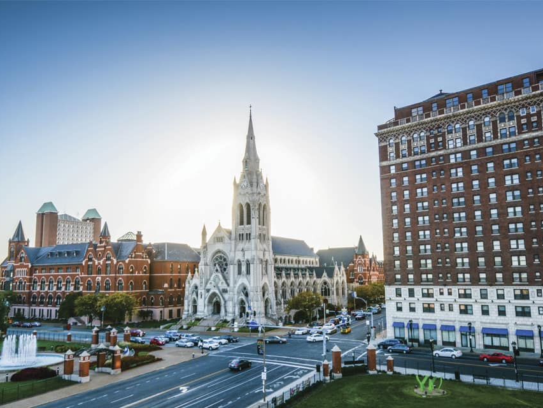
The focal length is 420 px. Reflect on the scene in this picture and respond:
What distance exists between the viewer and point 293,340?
240ft

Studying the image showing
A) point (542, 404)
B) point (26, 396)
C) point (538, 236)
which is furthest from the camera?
point (538, 236)

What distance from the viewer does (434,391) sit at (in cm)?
3601

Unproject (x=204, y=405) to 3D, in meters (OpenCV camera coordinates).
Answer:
(-5.57, 16.59, 35.00)

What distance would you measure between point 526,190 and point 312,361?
1472 inches

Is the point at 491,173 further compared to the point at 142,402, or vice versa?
the point at 491,173

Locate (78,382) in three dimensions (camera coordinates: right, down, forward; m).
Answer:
(-19.88, 18.41, 43.67)

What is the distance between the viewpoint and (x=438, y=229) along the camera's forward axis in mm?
65330

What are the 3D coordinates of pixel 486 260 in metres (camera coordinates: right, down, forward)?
(30.71, 8.04, 60.49)

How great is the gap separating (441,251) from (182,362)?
40815 millimetres

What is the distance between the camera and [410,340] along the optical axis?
63.6m

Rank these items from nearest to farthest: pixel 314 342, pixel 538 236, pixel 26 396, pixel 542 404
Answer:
1. pixel 542 404
2. pixel 26 396
3. pixel 538 236
4. pixel 314 342

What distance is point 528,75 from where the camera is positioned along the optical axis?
6115 centimetres

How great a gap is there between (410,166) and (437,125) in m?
7.65

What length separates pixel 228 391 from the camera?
39216mm

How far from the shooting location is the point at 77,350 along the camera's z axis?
59.5 metres

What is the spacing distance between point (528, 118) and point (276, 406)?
52957 mm

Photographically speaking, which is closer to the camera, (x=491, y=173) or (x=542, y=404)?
(x=542, y=404)

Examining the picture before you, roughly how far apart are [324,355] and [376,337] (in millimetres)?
29685

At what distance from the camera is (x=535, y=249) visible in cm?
5699

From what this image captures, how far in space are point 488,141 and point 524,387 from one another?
37.2 meters

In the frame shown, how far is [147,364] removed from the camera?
2071 inches
